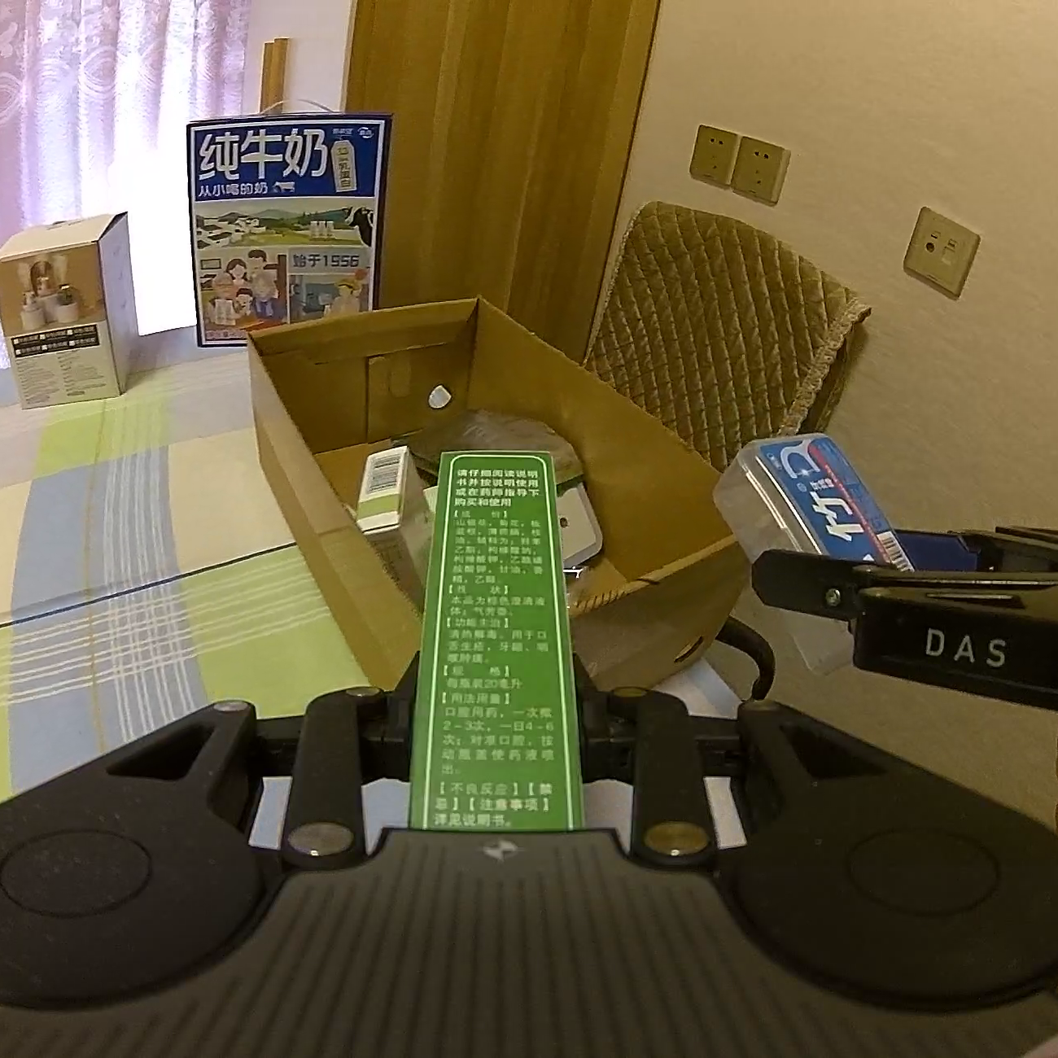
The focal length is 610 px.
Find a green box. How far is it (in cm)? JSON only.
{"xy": [495, 744], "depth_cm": 10.2}
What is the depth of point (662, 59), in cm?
76.4
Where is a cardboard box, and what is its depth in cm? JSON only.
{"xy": [65, 295], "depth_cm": 47.2}
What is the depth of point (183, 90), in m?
1.02
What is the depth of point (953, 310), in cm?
54.9
